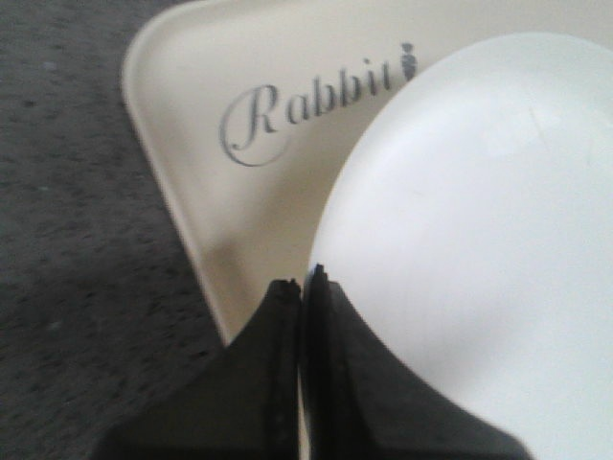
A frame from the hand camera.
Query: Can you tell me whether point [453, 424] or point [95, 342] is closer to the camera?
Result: Point [453, 424]
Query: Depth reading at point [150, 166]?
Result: 18.1 centimetres
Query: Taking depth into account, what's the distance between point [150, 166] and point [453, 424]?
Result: 14.9 centimetres
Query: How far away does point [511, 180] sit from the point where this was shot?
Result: 17.3 centimetres
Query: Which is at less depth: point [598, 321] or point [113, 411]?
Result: Point [113, 411]
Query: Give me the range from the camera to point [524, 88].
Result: 17.0 centimetres
